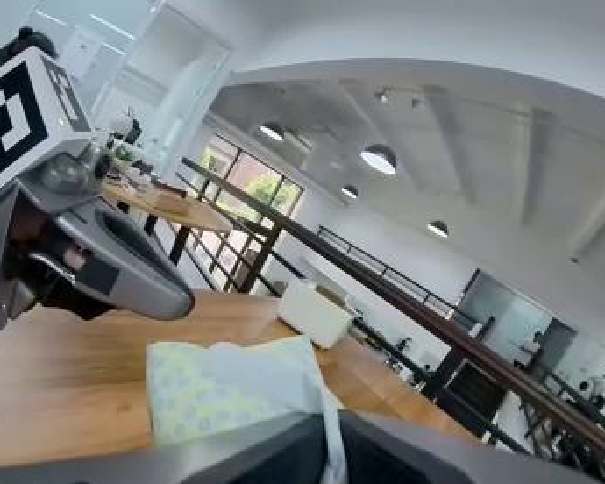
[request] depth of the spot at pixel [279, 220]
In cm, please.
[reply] ~180.6 centimetres
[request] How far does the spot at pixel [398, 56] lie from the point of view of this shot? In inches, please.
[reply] ~60.5 inches
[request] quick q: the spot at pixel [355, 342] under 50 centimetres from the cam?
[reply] No
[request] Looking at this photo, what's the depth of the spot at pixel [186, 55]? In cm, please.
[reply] ~317.7 centimetres
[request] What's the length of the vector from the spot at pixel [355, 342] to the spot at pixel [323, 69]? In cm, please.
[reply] ~226.4 centimetres
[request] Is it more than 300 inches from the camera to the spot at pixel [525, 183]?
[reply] No
